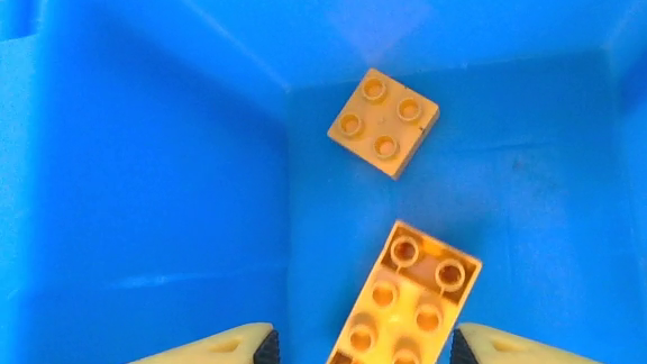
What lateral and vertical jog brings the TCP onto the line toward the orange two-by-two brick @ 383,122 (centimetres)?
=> 0.7 right, 1.9 up
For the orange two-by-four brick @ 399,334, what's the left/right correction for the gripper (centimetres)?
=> 1.1 right
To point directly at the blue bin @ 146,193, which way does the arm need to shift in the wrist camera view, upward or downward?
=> up
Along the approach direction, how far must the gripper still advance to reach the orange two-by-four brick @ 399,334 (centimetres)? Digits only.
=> 3.8
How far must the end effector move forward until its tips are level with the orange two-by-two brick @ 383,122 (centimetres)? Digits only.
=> 8.9
